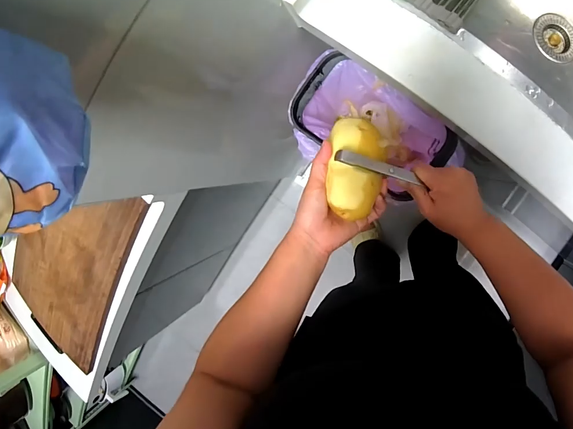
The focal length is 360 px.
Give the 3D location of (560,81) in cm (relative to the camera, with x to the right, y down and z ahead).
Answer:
(52.5, -26.2, 51.0)

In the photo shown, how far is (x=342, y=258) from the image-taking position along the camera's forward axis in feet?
4.082

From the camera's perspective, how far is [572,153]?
0.344 m

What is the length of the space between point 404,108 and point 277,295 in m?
0.370

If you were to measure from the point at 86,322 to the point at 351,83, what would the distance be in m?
0.672

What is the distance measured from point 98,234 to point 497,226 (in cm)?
58.3

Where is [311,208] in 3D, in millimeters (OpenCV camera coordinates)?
(27, -6, 380)

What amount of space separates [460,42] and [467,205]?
0.709 ft

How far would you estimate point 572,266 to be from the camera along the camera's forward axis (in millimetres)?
894

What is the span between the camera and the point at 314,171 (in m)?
0.386

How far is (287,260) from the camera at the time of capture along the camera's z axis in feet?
1.237

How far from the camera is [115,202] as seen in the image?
1.686ft

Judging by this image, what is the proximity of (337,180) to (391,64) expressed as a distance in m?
0.172

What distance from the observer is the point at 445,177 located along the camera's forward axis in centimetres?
36.3

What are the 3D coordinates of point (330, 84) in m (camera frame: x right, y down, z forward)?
(0.070, -0.224, 0.583)

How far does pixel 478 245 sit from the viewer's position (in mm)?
344

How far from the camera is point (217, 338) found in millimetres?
357

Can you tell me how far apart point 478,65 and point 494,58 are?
28 millimetres
